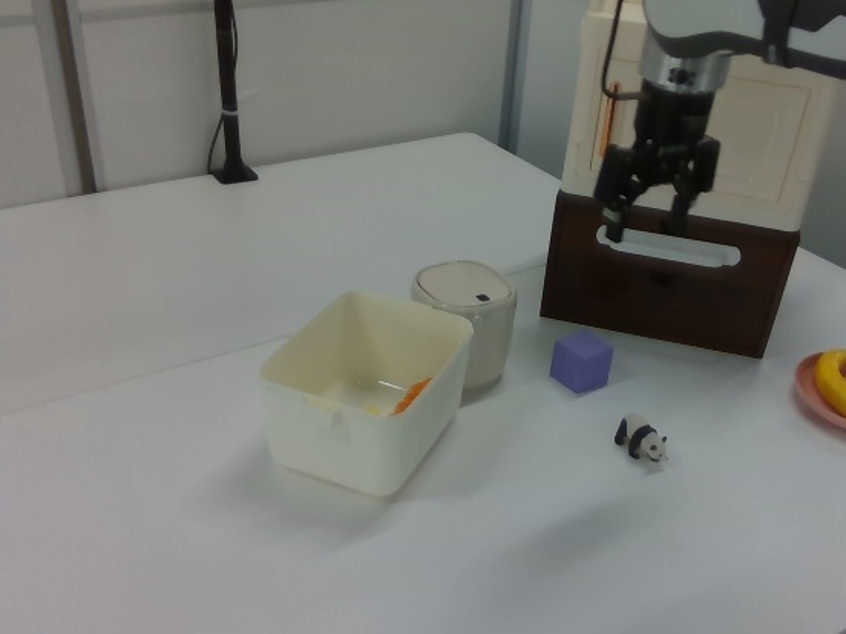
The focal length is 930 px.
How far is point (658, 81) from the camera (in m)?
0.920
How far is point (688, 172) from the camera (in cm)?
98.8
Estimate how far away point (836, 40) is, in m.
0.667
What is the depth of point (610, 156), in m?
0.946
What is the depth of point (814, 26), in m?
0.676
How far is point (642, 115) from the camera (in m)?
0.940
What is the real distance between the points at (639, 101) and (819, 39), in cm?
28.4
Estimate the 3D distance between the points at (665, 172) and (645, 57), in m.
0.122
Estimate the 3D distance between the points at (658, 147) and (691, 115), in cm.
4.9
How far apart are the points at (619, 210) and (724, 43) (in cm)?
26.1
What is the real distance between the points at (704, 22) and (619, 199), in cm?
25.2
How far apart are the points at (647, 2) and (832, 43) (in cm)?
17.2
